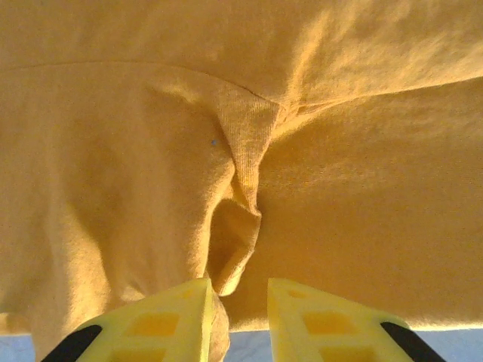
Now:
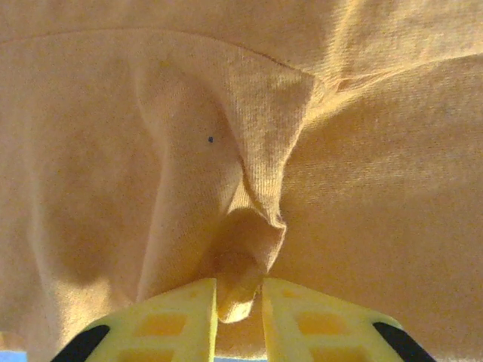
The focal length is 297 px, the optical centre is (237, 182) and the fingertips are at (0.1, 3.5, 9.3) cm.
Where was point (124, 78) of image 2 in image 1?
[136, 99]
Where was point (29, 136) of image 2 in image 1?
[51, 141]
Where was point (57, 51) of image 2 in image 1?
[82, 76]
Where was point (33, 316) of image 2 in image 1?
[42, 296]
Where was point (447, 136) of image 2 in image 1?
[378, 150]
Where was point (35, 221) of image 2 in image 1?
[52, 212]
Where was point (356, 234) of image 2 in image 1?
[315, 223]
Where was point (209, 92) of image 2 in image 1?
[202, 112]
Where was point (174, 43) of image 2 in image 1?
[178, 75]
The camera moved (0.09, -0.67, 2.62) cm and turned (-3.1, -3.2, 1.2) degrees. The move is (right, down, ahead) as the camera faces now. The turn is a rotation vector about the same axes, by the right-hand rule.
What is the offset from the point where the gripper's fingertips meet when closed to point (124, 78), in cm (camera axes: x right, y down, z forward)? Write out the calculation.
In image 1: (136, 99)
Lens distortion: small
Corrected for the turn = (136, 99) rotated by (3.1, 3.2, -1.2) degrees = (151, 85)
Disparity in x = 151 - 124 = 27 px
Pixels from centre = 151 - 237 = -86 px
Depth = (focal length × move right - pixels from centre × move ahead) / disparity = (297 × 0.09 - (-86) × 2.62) / 27 = (26.73 - (-225.32)) / 27 = 252.05 / 27 = 9.3 cm
Right of the camera = (x - centre x) × depth / focal length = (124 - 237) × 9.3 / 297 = -3.5 cm
Down from the camera = (y - centre y) × depth / focal length = (78 - 182) × 9.3 / 297 = -3.3 cm
Offset = (right, down, depth) - fingertips = (-3.5, -3.3, 9.3) - (0.1, 3.5, 9.3) = (-3.6, -6.8, 0.0) cm
Between the fingers? no
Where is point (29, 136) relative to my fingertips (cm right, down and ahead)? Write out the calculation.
In image 1: (51, 141)
Lens distortion: small
Corrected for the turn = (51, 141) rotated by (3.1, 3.2, -1.2) degrees = (71, 130)
Disparity in x = 71 - 29 = 42 px
Pixels from centre = 71 - 237 = -166 px
Depth = (focal length × move right - pixels from centre × move ahead) / disparity = (297 × 0.09 - (-166) × 2.62) / 42 = (26.73 - (-434.92)) / 42 = 461.65 / 42 = 11.0 cm
Right of the camera = (x - centre x) × depth / focal length = (29 - 237) × 11.0 / 297 = -7.7 cm
Down from the camera = (y - centre y) × depth / focal length = (136 - 182) × 11.0 / 297 = -1.7 cm
Offset = (right, down, depth) - fingertips = (-7.7, -1.7, 11.0) - (0.1, 3.5, 9.3) = (-7.8, -5.2, 1.7) cm
Between the fingers? no
